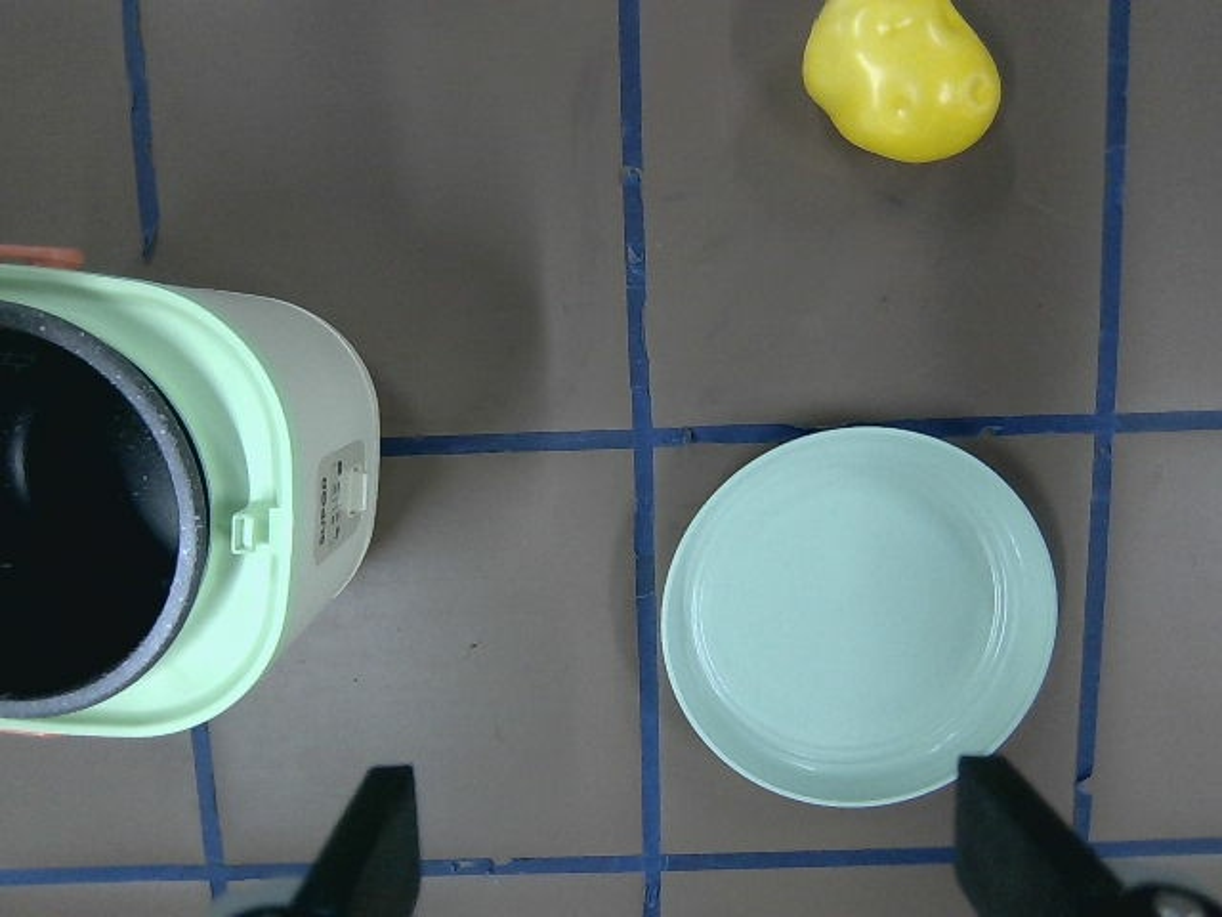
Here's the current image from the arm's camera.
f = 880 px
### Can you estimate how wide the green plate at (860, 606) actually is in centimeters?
Roughly 20 cm.

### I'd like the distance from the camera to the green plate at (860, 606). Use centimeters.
Roughly 46 cm.

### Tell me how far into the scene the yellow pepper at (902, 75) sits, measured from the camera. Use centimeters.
Roughly 39 cm.

